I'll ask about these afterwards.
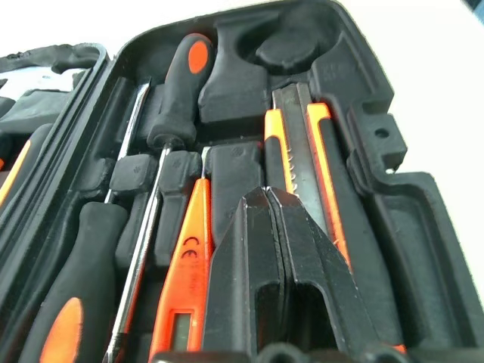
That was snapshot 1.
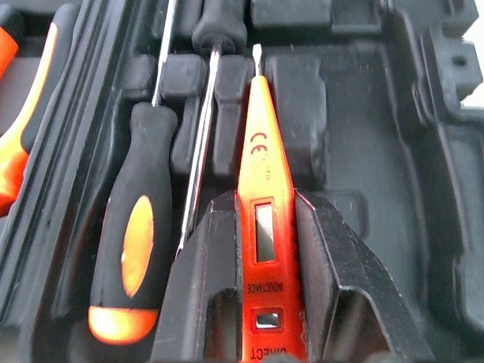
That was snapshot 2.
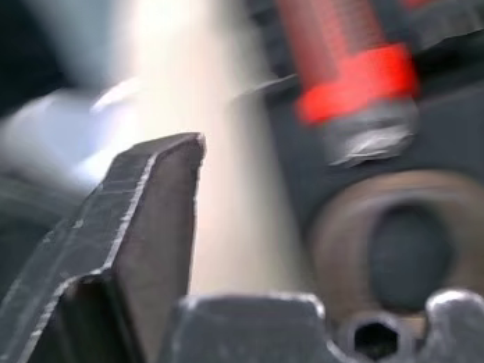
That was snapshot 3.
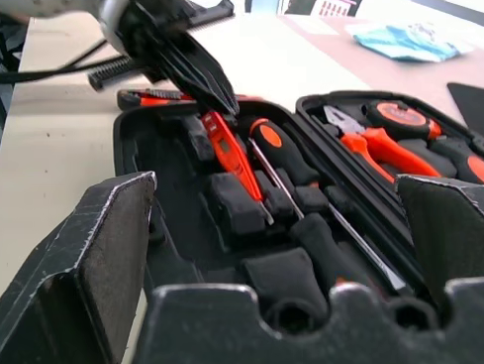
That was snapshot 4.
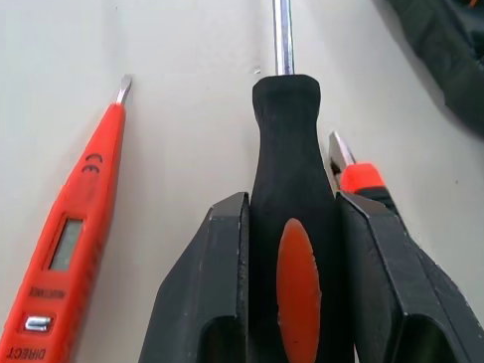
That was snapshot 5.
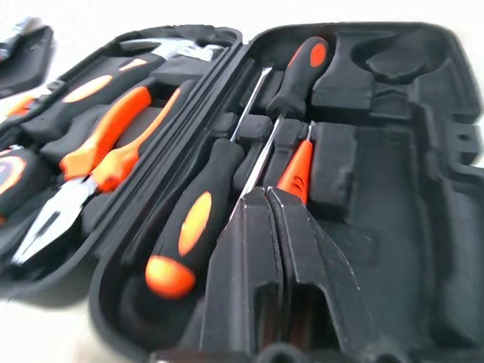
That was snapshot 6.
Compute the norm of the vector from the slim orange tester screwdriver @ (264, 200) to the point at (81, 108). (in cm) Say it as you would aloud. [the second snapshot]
Eight centimetres.
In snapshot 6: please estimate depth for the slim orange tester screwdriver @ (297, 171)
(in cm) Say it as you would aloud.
Fifteen centimetres.
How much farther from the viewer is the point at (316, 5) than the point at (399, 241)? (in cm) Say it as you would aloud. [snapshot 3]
Five centimetres.
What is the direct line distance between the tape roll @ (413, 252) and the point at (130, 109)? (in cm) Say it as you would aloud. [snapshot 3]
Fifteen centimetres.
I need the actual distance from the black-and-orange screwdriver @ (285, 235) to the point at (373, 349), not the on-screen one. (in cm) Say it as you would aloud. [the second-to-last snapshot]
Three centimetres.
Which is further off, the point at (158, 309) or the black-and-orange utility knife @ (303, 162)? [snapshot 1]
The black-and-orange utility knife @ (303, 162).
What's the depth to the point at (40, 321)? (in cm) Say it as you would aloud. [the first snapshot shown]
Ten centimetres.
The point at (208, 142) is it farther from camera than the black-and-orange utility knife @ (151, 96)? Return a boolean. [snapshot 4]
False
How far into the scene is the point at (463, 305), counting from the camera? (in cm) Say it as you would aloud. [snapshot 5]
Six centimetres.
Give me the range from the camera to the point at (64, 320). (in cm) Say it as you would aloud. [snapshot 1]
Nine centimetres.
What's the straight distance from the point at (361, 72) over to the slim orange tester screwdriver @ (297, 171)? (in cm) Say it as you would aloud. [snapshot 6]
Nine centimetres.
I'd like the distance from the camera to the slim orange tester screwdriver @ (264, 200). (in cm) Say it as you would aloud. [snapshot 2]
Nine centimetres.
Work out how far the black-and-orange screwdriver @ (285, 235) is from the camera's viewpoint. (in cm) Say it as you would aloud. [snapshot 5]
Eight centimetres.
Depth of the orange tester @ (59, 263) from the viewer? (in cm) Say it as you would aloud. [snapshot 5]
Eleven centimetres.
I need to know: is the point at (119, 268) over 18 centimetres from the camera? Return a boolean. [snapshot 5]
False
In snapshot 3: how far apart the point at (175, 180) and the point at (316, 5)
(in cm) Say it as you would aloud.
Sixteen centimetres.
